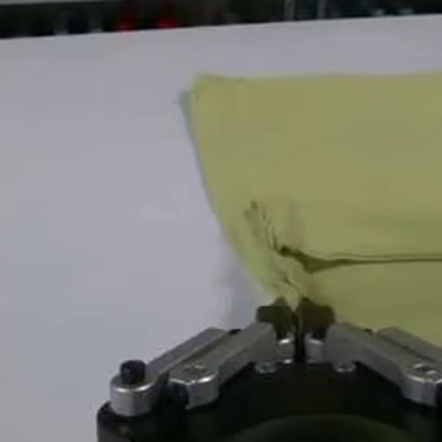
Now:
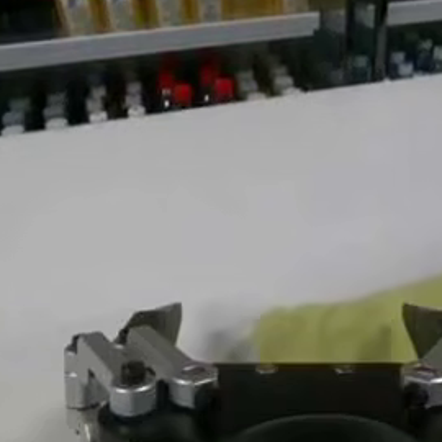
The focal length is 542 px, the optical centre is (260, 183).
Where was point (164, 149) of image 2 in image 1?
[62, 61]
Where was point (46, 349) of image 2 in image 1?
out of view
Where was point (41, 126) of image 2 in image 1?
hidden
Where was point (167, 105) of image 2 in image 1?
hidden
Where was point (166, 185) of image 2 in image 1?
[53, 85]
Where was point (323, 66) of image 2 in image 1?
hidden
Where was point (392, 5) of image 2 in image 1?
out of view
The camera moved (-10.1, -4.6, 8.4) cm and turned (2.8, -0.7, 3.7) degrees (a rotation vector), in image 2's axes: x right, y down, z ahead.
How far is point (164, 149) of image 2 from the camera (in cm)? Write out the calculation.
Same point in image 1: (62, 61)
Lens distortion: small
Corrected for the turn = (62, 61) rotated by (-2.8, 0.7, -3.7) degrees = (65, 102)
Disparity in x = 65 − 164 = -99 px
Pixels from centre = 65 − 260 = -195 px
Depth = (focal length × move right − pixels from centre × move ahead) / disparity = (542 × (-10.1) − (-195) × 8.4) / (-99) = (-5474.2 − (-1638)) / (-99) = -3836.2 / (-99) = 38.7 cm
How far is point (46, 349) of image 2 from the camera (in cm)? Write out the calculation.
Same point in image 1: out of view, so can't triangulate
Estimated depth ≈ 23.3 cm
